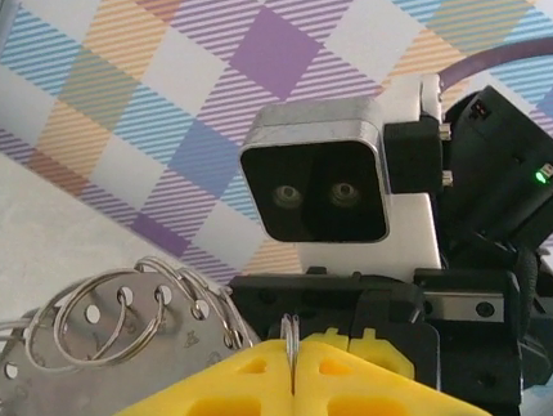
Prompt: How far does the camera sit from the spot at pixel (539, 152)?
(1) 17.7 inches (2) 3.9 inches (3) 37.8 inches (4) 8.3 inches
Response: (4)

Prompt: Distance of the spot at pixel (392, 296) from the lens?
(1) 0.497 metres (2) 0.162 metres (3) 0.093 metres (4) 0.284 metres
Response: (2)

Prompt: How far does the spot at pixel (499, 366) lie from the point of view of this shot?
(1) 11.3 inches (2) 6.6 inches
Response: (2)

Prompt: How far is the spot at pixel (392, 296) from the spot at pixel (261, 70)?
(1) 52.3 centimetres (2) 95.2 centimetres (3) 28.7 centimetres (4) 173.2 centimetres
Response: (1)

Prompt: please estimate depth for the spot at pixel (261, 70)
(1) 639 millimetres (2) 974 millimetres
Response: (1)

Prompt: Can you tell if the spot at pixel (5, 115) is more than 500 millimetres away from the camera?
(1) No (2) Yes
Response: (2)

